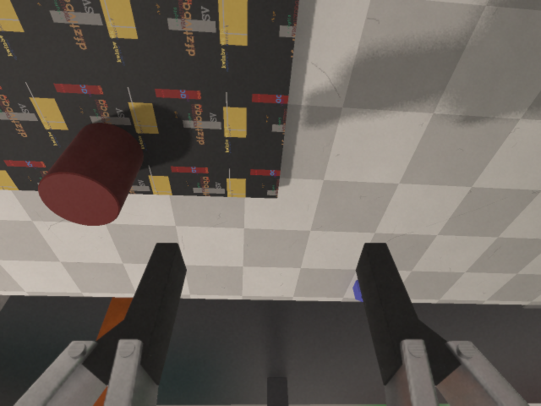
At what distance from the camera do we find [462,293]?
0.340m

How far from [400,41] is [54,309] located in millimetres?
2541

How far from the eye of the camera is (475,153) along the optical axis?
0.679 ft

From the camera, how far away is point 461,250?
0.284 metres

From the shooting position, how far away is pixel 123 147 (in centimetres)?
16.7

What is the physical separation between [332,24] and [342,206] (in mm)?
130

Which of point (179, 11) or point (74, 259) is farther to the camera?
point (74, 259)

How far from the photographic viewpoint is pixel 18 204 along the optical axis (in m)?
0.231

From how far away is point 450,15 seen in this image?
0.149 meters

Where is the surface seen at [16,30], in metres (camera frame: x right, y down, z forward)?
(-0.115, -0.078, 0.138)

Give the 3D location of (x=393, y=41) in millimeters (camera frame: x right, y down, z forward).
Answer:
(63, -82, 157)

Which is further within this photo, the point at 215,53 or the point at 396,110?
the point at 396,110

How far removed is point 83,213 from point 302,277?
212 millimetres

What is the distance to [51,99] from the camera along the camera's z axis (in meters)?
0.161

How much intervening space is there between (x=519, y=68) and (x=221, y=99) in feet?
0.536

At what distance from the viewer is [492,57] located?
6.42 inches

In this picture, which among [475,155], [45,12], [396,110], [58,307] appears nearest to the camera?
[45,12]
